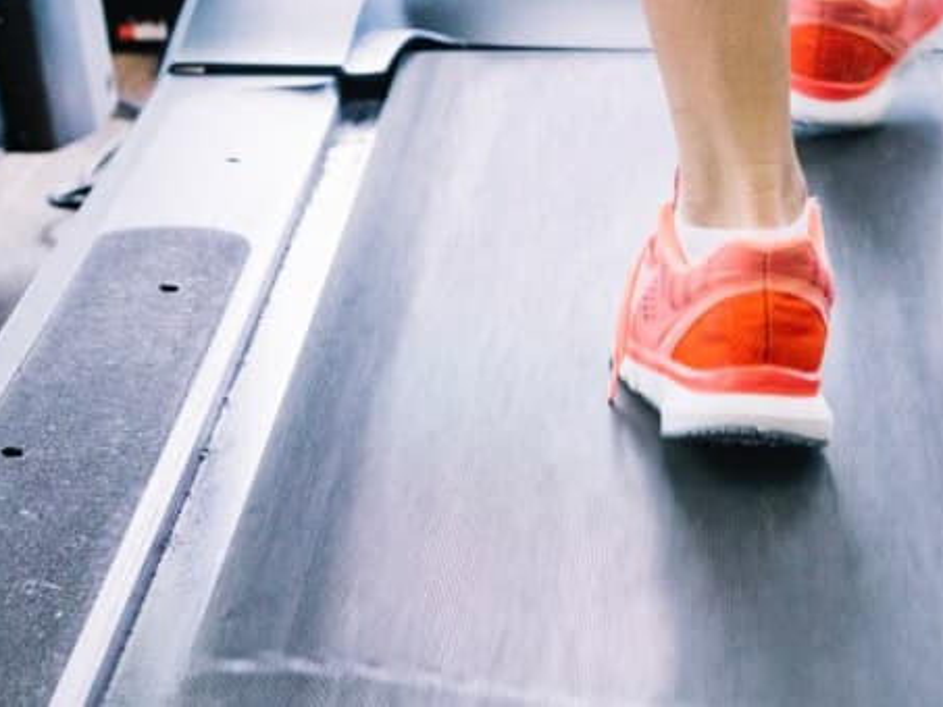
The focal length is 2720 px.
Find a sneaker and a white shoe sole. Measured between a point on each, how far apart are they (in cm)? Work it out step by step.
Sneaker: at (729, 337), depth: about 125.1 cm
White shoe sole: at (729, 412), depth: about 125.9 cm
Difference across the image: about 3.5 cm
Depth difference = 125.9 - 125.1 = 0.8 cm
Total distance = sqrt(difference across the image^2 + depth difference^2) = sqrt(3.5^2 + 0.8^2) = 3.6 cm
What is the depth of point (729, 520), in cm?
124.0
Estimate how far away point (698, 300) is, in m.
1.255
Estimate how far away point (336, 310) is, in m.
1.415
